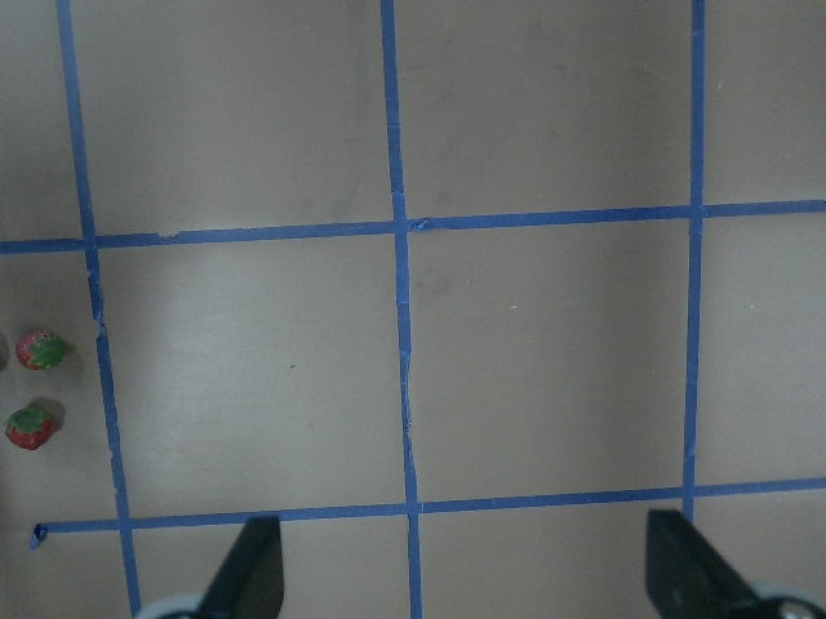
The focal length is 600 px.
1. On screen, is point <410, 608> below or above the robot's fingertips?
below
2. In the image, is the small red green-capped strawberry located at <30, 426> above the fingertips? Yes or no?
yes
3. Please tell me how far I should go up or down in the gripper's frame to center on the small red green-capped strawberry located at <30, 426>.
0.066 meters down
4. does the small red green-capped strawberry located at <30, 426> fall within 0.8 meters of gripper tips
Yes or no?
yes
